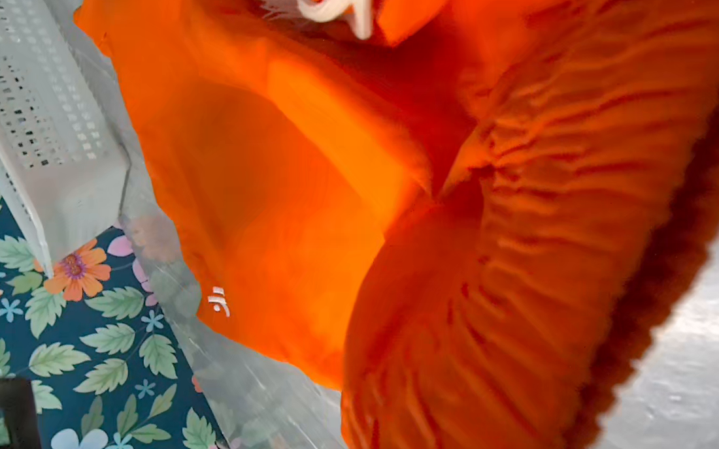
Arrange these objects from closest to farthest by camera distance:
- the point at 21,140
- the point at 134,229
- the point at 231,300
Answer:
the point at 231,300 → the point at 21,140 → the point at 134,229

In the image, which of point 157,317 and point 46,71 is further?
point 157,317

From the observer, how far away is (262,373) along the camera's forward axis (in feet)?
1.466

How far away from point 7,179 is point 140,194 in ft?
0.802

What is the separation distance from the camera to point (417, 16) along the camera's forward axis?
4.90 inches

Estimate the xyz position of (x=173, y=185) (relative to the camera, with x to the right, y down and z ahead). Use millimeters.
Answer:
(-142, -27, 357)

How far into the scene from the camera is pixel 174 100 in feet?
1.029

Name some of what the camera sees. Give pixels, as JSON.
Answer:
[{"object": "waistband", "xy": [558, 280]}]

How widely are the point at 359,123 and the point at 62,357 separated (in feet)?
2.494

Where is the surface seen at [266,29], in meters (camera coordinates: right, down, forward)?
(-0.032, -0.064, 0.164)

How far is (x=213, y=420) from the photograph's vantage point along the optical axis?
78.5cm

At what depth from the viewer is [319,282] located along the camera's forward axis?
0.848 ft

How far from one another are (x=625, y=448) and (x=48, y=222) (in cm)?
52.4

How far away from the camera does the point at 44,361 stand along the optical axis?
27.07 inches

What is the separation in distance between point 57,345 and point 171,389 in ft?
0.586

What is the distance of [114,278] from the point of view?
0.753 m

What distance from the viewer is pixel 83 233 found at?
0.586m
